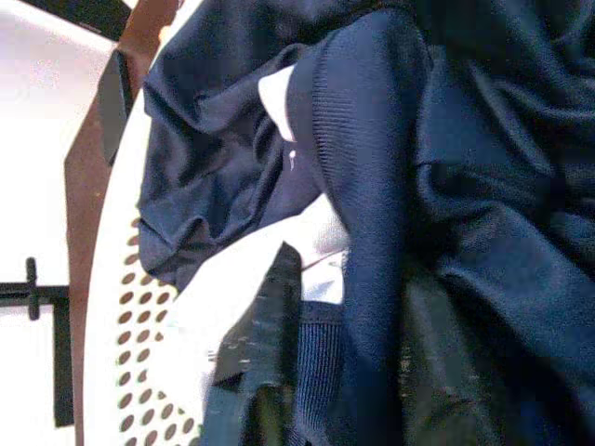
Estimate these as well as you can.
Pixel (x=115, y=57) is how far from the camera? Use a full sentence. Pixel (x=115, y=57) is at a depth of 0.510 m.
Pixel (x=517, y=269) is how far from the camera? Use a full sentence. Pixel (x=517, y=269) is at a depth of 0.076 m.
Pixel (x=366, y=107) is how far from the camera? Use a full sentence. Pixel (x=366, y=107) is at a depth of 0.084 m.
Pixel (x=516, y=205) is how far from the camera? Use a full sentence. Pixel (x=516, y=205) is at a depth of 0.088 m.
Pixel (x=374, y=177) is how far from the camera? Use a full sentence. Pixel (x=374, y=177) is at a depth of 0.082 m.
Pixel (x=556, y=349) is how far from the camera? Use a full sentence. Pixel (x=556, y=349) is at a depth of 0.071 m.
